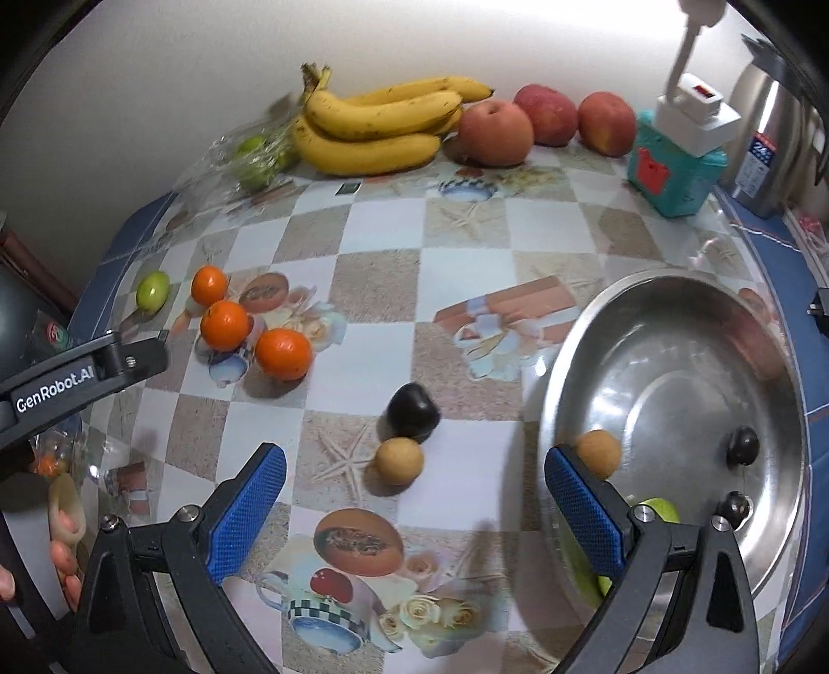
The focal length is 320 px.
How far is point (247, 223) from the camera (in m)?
0.287
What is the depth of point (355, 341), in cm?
20.4
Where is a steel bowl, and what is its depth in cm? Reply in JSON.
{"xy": [666, 361], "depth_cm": 16.1}
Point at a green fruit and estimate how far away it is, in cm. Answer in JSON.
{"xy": [154, 289], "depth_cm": 24.7}
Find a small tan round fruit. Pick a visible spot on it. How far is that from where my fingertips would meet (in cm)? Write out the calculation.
Where the fingertips would meet: pixel (415, 444), depth: about 12.9 cm
Small tan round fruit: pixel (398, 459), depth: about 14.9 cm
Ahead = object depth - fingertip depth = 14.9 - 12.9 = 2.0 cm
Right of the fingertips: about -0.8 cm
Down from the fingertips: about 1.3 cm
Straight-line distance = sqrt(ahead^2 + right^2 + down^2) = sqrt(2.0^2 + (-0.8)^2 + 1.3^2) = 2.5 cm
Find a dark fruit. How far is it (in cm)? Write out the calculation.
Pixel: (413, 415)
Opposite edges: (396, 391), (426, 437)
Apparent span = sqrt((426 - 396)^2 + (437 - 391)^2) = 55 px
Physical span: about 2.9 cm
Distance from the camera = focal length * physical span / apparent span = 320 * 2.9 / 55 = 16.9 cm
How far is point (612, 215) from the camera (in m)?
0.214
